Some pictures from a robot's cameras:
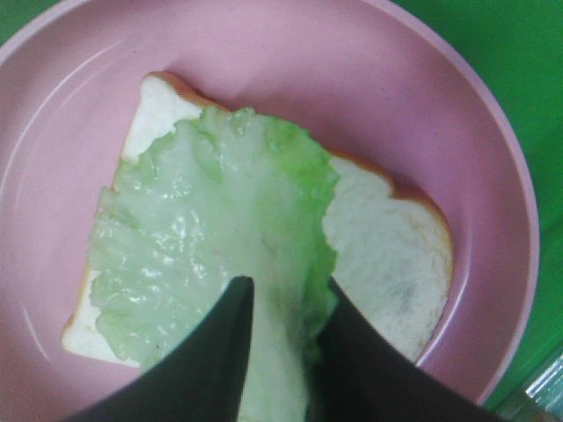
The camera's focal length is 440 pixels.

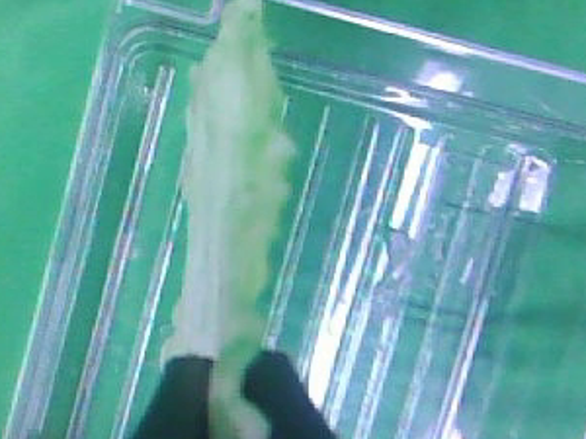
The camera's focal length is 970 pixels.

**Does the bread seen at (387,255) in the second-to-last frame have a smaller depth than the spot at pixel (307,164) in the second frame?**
yes

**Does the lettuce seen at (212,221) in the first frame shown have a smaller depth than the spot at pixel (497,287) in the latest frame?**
yes

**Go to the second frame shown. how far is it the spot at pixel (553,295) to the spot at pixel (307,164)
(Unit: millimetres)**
79 mm

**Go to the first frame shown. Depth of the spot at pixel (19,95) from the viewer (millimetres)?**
143 mm

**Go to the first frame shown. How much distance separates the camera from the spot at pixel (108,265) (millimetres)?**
135 mm

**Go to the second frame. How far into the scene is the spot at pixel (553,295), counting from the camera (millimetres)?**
275 mm

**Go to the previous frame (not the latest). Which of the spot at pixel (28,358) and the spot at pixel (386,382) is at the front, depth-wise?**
the spot at pixel (386,382)

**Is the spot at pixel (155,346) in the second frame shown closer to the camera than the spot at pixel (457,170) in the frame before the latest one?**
no

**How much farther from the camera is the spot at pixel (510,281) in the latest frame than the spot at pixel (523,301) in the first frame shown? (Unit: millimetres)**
114 mm

